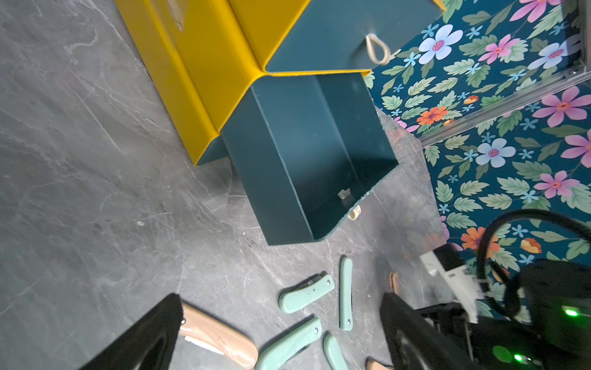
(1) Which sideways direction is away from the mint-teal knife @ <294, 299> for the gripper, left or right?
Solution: left
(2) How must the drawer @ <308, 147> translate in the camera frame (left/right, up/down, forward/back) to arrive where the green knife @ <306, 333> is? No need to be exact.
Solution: 0cm to the left, 22cm down, 0cm forward
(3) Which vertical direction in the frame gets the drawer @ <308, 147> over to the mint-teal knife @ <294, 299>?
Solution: down
